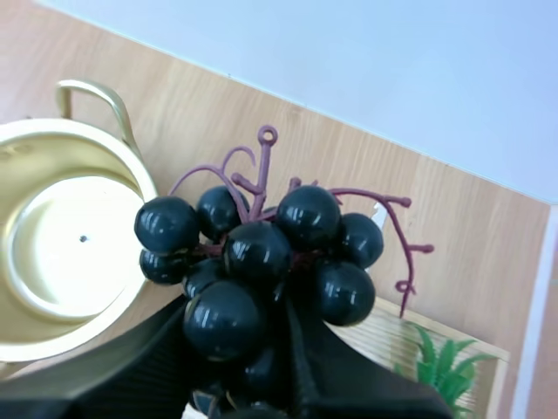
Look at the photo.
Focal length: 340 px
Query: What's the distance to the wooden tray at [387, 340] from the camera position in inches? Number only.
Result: 11.3
